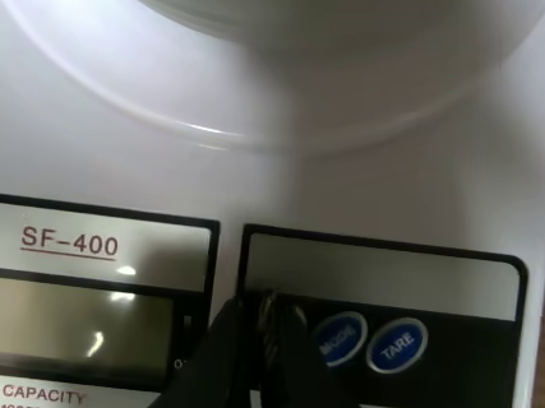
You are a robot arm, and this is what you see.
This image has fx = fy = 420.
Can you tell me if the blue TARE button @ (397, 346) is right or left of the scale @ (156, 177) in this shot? Right
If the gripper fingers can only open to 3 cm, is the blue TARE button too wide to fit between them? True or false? False
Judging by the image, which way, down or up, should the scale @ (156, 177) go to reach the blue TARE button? Down
